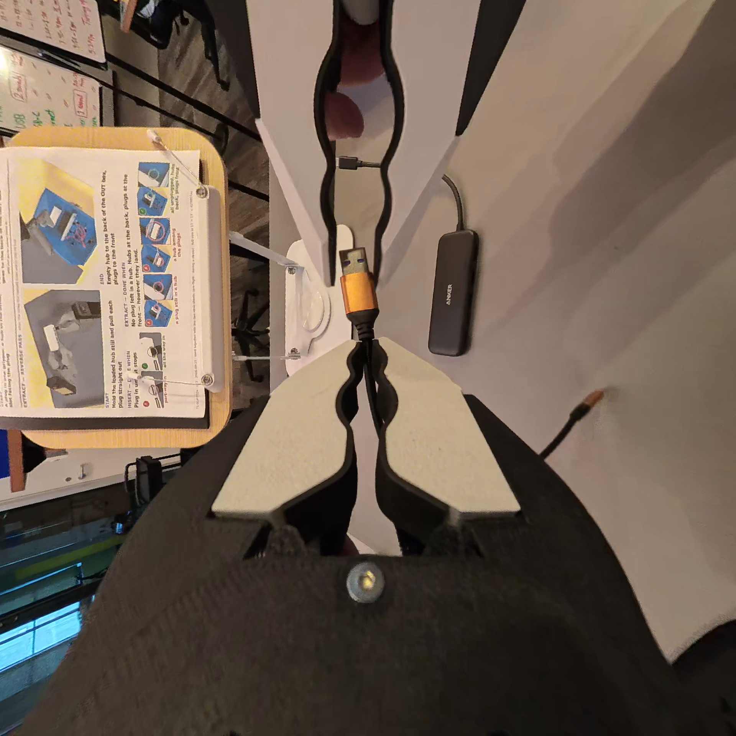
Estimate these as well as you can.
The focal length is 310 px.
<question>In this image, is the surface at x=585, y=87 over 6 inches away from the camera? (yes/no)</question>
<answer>yes</answer>
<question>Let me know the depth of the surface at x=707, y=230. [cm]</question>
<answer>19.3</answer>
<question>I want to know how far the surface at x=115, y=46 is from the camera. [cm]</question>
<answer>396.9</answer>
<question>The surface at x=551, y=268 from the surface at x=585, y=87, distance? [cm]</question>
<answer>13.3</answer>
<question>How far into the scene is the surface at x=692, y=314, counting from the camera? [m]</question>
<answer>0.199</answer>
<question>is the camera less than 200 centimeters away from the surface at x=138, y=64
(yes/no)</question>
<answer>no</answer>
